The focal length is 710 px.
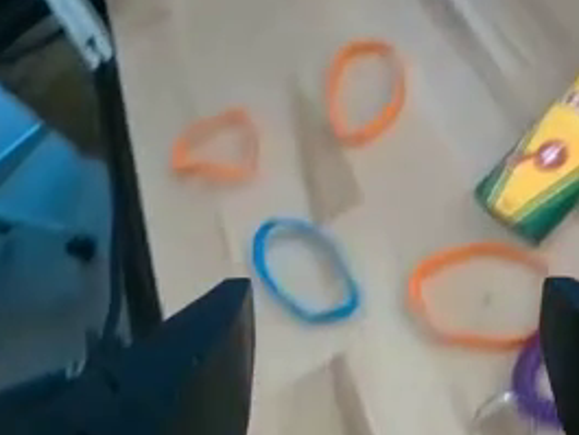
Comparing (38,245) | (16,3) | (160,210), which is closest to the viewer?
(160,210)

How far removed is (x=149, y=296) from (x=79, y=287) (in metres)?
1.377

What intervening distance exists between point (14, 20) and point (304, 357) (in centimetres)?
46.2

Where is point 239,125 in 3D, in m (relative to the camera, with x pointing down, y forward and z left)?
(-0.058, 0.445, 0.030)

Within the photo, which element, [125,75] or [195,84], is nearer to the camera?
[195,84]

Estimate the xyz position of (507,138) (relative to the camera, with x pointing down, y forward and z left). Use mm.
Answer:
(-39, 340, -108)

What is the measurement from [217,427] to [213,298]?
1.9 cm

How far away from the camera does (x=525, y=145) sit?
0.318 m

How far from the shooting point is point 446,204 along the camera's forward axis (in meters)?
0.343

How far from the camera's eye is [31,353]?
1720mm

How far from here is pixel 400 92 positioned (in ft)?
1.269

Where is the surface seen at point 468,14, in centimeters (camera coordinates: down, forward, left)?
(-11.5, 38.7, -10.2)

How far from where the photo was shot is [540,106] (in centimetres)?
33.8

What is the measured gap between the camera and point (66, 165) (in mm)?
1971

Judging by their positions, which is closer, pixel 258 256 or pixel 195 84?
pixel 258 256

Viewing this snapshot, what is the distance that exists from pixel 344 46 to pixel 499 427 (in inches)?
9.49

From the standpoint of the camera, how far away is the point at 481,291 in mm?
314

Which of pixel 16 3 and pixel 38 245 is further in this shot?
pixel 38 245

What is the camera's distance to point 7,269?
1.908 m

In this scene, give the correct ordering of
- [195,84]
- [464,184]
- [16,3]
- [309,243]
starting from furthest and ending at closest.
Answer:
[16,3] → [195,84] → [309,243] → [464,184]

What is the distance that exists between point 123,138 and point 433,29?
0.231 meters

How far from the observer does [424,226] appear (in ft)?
1.128

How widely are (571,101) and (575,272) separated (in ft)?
0.262
